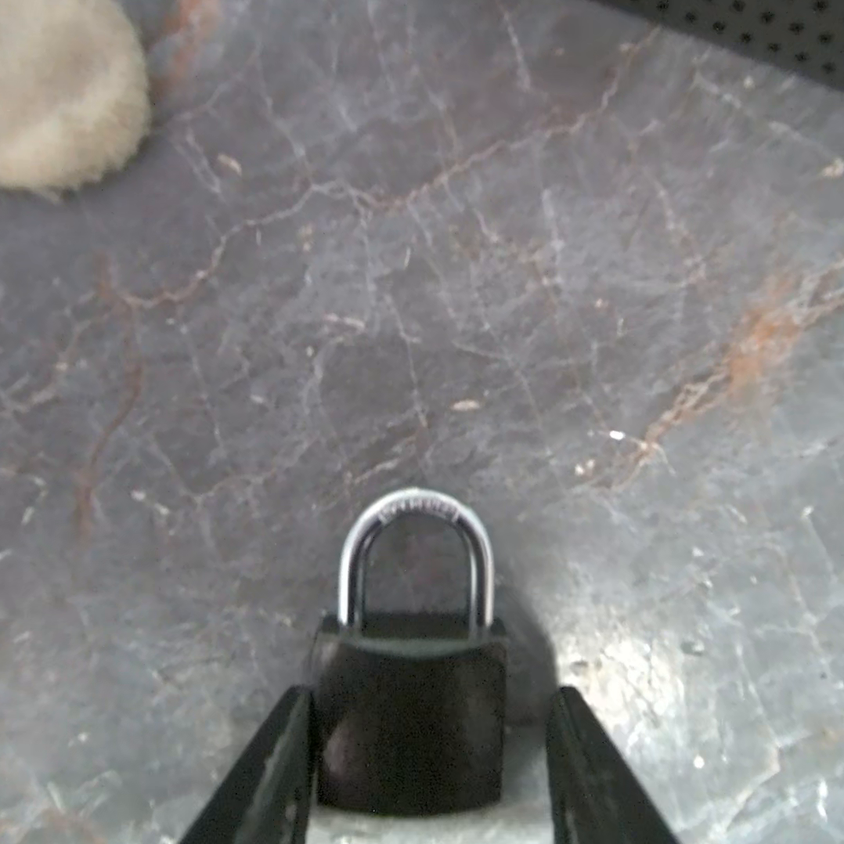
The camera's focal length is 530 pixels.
From the jaws, how far left or right is the black padlock located at <410, 673> in millimeters? Reply in plain English.
Answer: Maybe 2 mm left.
Tell me if the tool tip is pointed at the silver shackle located at <410, 500> with no more than 16 mm of miss. (Y/N)
Answer: N
how far forward must the claw go to be level with the silver shackle located at <410, 500>
Answer in millimeters. Reply in plain English.
Answer: I'd say 17 mm.
In the gripper frame, how far must I translate up or down so I'm aligned with the black padlock located at <410, 673> in millimeters? Reply in plain English.
Answer: 17 mm up in the tool frame.
